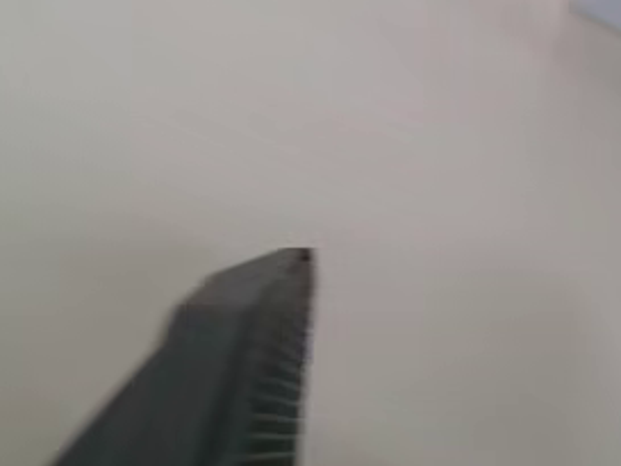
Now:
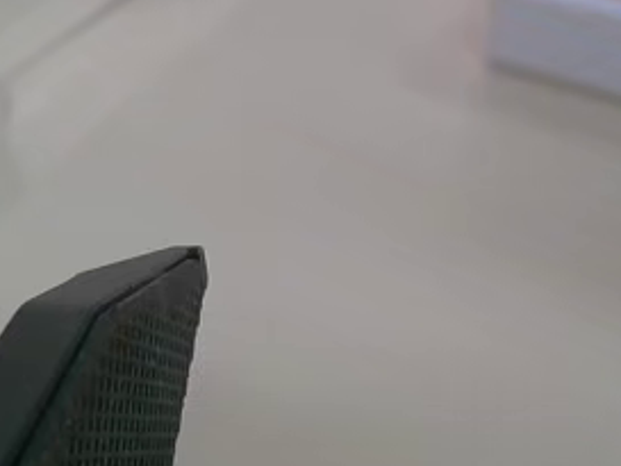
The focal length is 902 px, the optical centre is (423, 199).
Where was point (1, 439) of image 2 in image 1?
on the gripper
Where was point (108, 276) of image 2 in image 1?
on the gripper
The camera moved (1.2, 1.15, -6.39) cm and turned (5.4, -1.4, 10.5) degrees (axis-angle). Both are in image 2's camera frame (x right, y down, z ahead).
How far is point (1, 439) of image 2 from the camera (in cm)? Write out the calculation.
In image 1: it moves with the camera, so can't triangulate
Depth by eye: about 6.2 cm
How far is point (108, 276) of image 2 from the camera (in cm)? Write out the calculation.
In image 1: it moves with the camera, so can't triangulate
Depth by eye: about 8.8 cm
